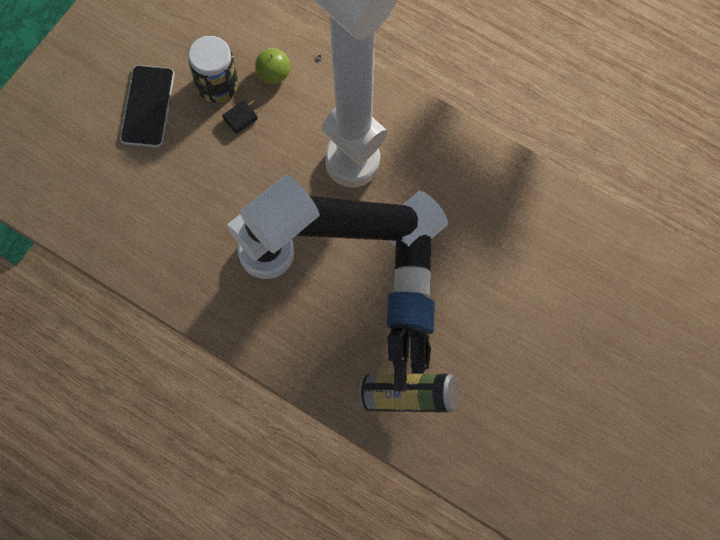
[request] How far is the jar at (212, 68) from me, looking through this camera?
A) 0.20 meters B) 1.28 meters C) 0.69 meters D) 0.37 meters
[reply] B
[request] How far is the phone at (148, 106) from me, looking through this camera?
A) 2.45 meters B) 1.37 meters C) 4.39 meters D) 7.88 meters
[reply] B
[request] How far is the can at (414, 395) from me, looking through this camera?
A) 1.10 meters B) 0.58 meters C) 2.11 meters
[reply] A
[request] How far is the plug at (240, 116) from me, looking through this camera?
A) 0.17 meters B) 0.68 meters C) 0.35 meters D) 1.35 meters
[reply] D
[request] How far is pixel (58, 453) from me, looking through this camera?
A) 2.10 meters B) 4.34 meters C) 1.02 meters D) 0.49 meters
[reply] A
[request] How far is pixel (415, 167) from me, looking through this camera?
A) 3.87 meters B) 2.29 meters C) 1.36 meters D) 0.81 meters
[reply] C
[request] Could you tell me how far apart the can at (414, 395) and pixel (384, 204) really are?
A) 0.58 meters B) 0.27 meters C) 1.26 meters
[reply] B
